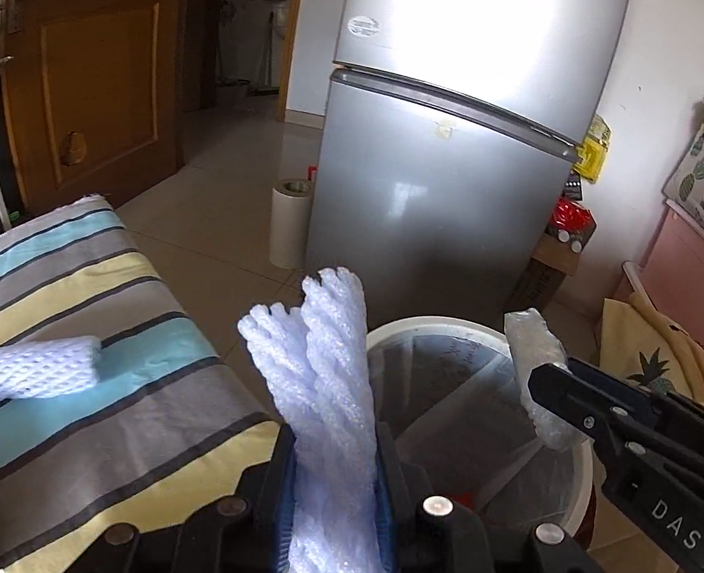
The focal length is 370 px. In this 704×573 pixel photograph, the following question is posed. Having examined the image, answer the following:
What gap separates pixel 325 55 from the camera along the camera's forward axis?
2.077m

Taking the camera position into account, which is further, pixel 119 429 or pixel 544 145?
pixel 544 145

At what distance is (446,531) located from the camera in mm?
62

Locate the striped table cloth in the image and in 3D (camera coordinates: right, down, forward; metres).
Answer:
(124, 406), at (-0.131, 0.066, 0.179)

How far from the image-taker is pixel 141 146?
1.260 metres

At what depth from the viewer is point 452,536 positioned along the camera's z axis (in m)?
0.060

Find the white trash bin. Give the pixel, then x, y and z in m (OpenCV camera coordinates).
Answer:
(584,467), at (0.200, 0.144, 0.244)

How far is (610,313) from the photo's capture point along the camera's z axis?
0.605 metres

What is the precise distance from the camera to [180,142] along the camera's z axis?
150.4 centimetres

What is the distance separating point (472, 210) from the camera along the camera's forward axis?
2.241ft

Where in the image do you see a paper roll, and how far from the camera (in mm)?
(289, 223), 1014 mm

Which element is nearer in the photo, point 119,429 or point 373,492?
point 373,492

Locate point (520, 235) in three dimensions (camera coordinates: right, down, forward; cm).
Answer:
(32.8, -10.6, 67.5)

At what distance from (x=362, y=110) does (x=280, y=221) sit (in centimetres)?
45.7

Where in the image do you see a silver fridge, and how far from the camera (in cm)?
(447,162), 64.8 cm

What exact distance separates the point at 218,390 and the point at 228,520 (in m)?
0.150

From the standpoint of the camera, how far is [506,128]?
576 millimetres

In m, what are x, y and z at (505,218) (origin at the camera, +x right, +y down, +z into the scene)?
(0.292, -0.137, 0.667)

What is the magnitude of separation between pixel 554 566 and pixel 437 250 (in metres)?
0.734

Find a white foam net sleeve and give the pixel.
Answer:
(330, 406)

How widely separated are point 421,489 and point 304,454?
0.117 ft
